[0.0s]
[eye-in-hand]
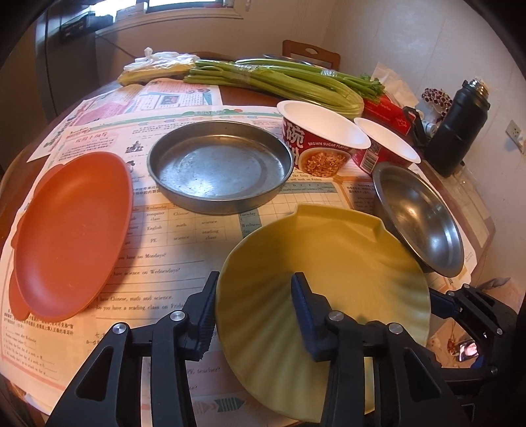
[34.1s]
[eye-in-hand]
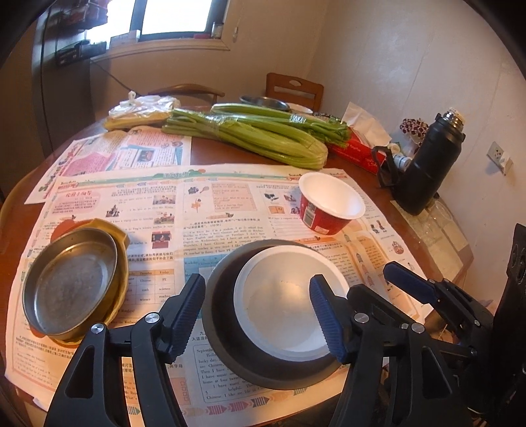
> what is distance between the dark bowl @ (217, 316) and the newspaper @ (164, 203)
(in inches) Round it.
7 inches
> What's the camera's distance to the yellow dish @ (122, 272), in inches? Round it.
6 inches
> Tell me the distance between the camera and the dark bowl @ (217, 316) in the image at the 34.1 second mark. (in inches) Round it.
6 inches
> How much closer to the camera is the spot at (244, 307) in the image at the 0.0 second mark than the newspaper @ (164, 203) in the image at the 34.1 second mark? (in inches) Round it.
6 inches
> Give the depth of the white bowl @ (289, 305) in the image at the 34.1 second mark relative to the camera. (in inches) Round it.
8 inches
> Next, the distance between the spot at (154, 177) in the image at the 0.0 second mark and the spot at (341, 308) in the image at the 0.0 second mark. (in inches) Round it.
7 inches
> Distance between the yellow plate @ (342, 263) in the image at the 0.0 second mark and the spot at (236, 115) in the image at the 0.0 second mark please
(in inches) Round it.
10 inches
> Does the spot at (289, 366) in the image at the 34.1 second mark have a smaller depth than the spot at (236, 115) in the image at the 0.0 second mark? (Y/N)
Y
